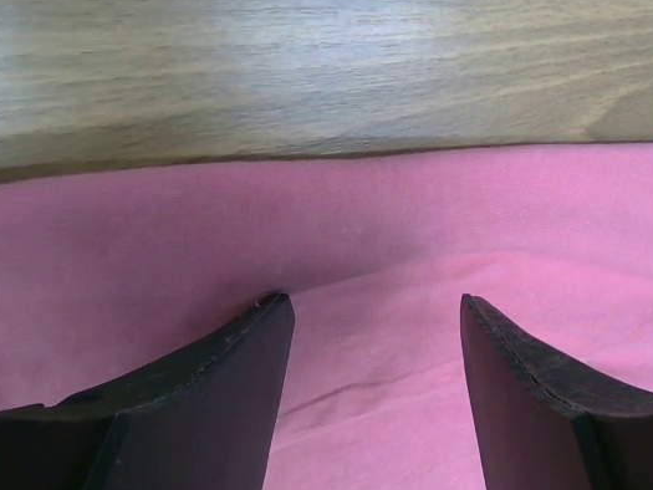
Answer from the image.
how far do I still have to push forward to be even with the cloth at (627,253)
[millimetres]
65mm
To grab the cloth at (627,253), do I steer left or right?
right
